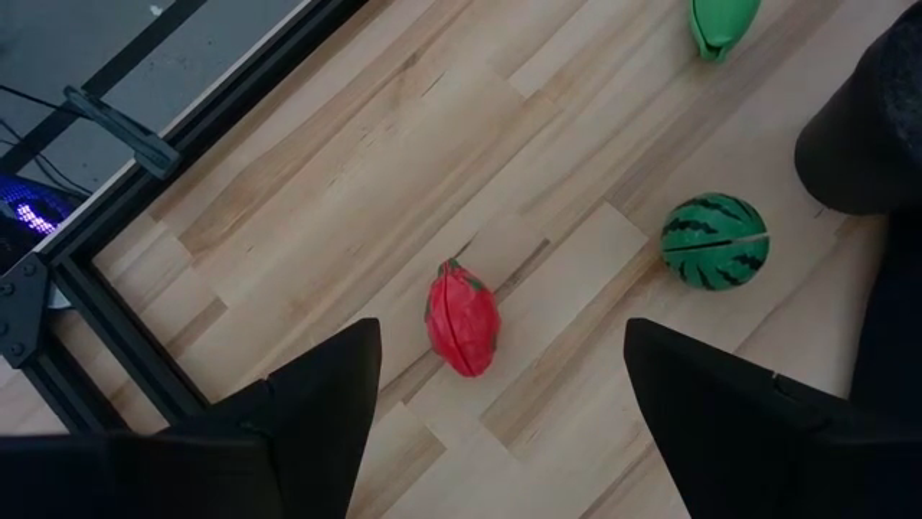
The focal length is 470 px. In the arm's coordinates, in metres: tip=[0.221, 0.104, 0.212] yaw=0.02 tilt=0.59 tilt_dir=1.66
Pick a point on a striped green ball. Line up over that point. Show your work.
Striped green ball: at (715, 241)
Spot straight below the gripper: (495, 367)
Error right in the image ~ 0.131 m
Error up in the image ~ 0.071 m
Image right, in the arm's axes = (cos(yaw), sin(yaw)) = (cos(0.02), sin(0.02)) = (1.000, 0.020)
Image up, in the arm's axes = (-sin(yaw), cos(yaw)) = (-0.020, 1.000)
Move = error right * image right + error up * image up = 0.131 * (1.000, 0.020) + 0.071 * (-0.020, 1.000) = (0.130, 0.074) m
Goal = tip + move = (0.221, 0.104) + (0.130, 0.074) = (0.351, 0.178) m
Length of the move = sqrt(0.130**2 + 0.074**2) = 0.150 m
Lined up before moving (within 0.02 m)? 0.150 >= 0.02, so no
